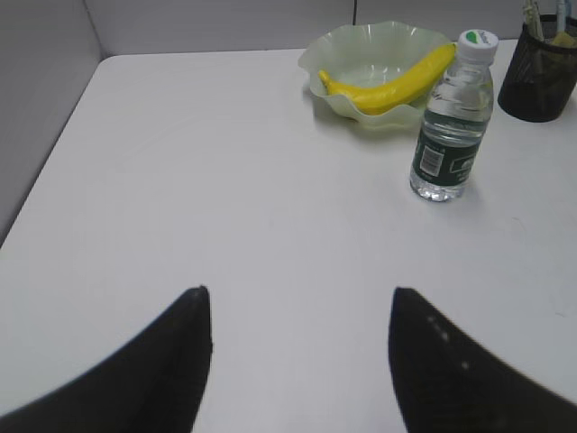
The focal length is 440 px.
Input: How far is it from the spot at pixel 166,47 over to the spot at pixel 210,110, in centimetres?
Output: About 17.9 centimetres, straight-line.
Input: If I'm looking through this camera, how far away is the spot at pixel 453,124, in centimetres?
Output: Depth: 40.3 centimetres.
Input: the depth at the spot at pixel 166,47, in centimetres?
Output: The spot at pixel 166,47 sits about 69.9 centimetres away.
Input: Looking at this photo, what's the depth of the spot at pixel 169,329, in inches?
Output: It's 3.6 inches away.
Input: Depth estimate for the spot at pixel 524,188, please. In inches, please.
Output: 18.9 inches.
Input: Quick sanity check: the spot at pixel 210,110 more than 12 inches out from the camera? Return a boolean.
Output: True
